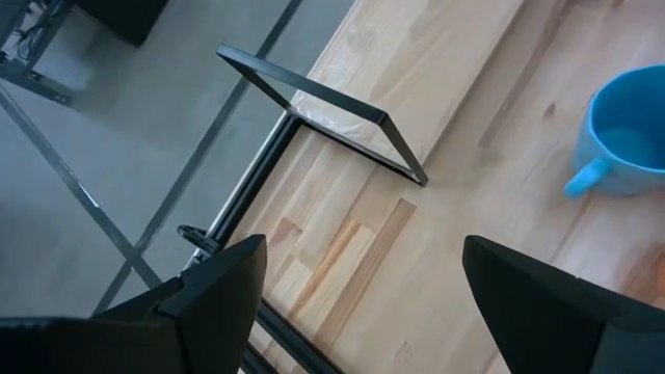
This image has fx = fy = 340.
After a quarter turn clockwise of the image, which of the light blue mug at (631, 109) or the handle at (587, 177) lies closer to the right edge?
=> The light blue mug
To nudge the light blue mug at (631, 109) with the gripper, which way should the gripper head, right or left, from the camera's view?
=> Right
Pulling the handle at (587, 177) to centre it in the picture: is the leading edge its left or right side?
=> Left
